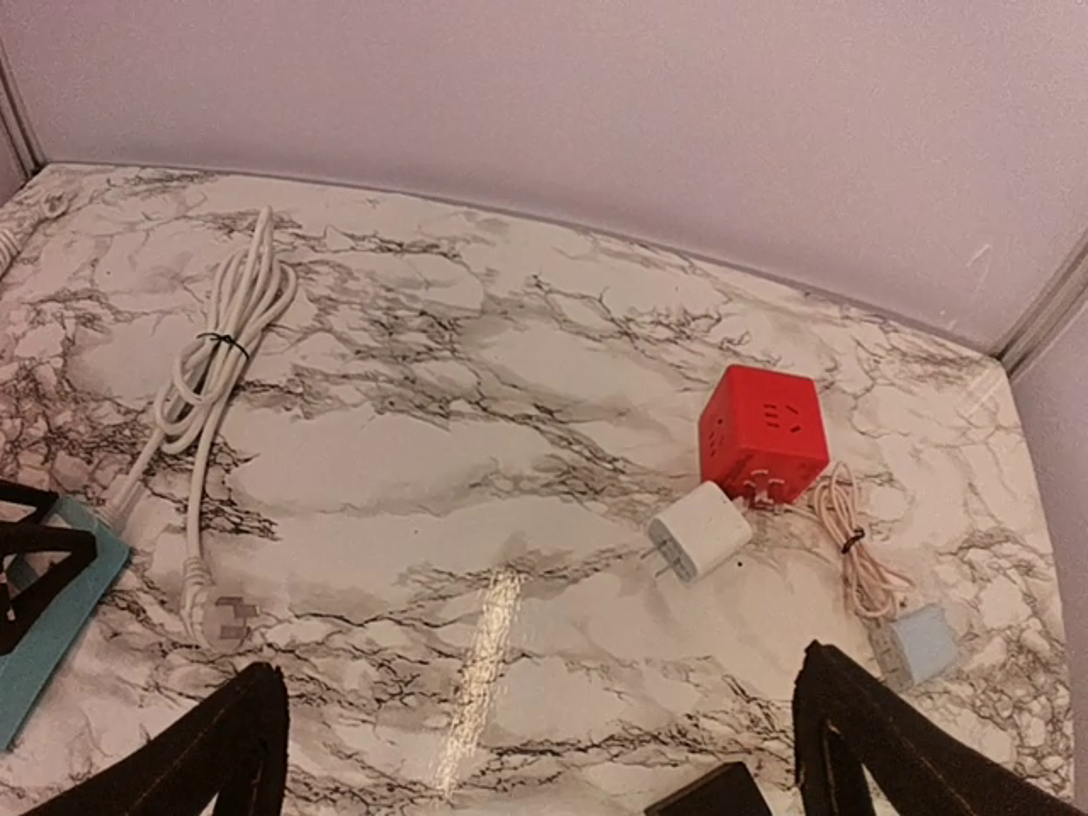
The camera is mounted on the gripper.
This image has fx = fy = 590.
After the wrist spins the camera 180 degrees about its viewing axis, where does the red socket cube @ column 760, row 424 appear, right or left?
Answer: Left
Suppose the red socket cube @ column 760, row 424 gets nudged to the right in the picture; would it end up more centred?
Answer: No
